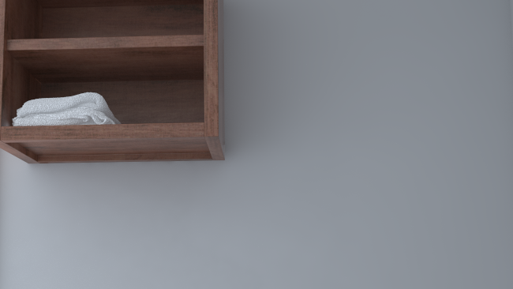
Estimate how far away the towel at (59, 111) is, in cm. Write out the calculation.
Endpoints: (12, 123), (119, 121)
True span: about 32.2 cm
Apparent span = sqrt((119 - 12)^2 + (123 - 121)^2) = 107 px
Focal length: about 700 px
Distance = focal length * true span / apparent span = 700 * 32.2 / 107 = 210.7 cm
